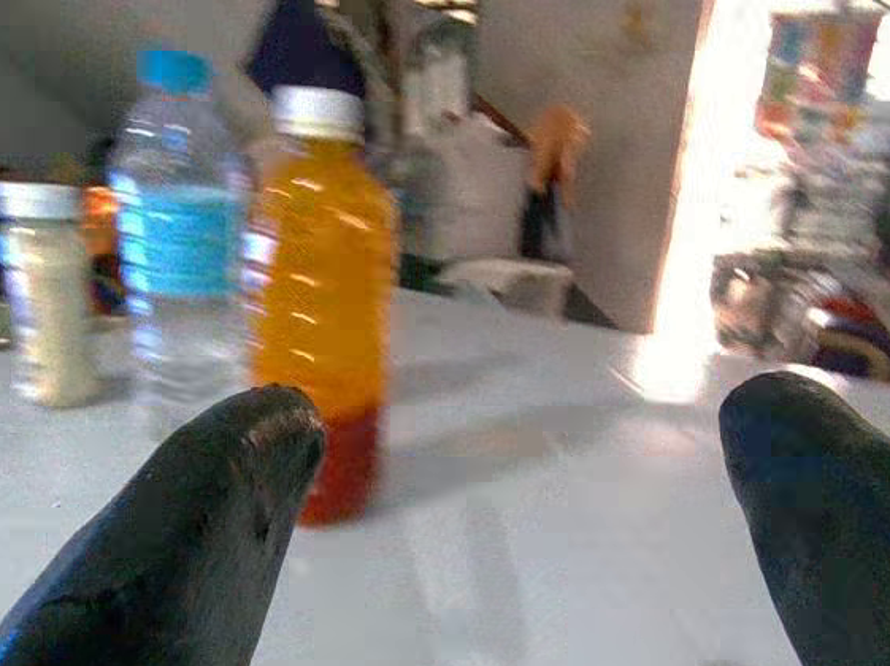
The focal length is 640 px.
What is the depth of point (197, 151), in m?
0.319
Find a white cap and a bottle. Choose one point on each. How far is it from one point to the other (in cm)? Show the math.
White cap: at (305, 111), depth ≈ 25.5 cm
Bottle: at (316, 278), depth ≈ 26.0 cm
Offset across the image ≈ 6.6 cm
Depth offset = 26.0 - 25.5 = 0.5 cm
Total distance = √(offset across the image² + depth offset²) = √(6.6² + 0.5²) = 6.6 cm
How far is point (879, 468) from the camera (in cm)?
7.0
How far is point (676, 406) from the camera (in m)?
0.523
